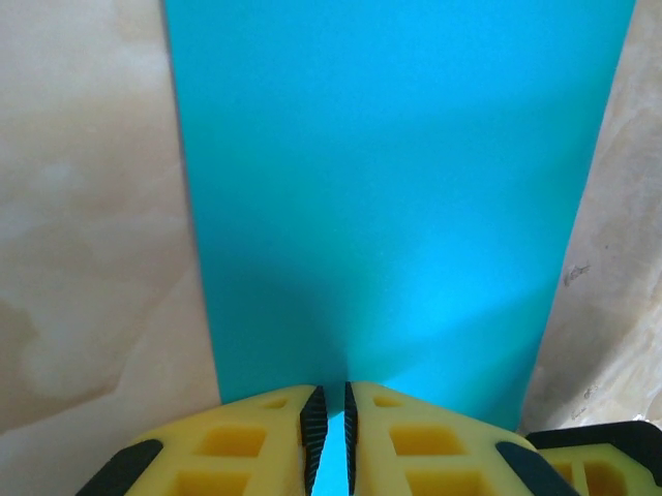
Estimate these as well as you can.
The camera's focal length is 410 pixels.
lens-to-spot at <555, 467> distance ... 123 mm
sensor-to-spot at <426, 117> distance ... 84 mm
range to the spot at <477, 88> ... 88 mm
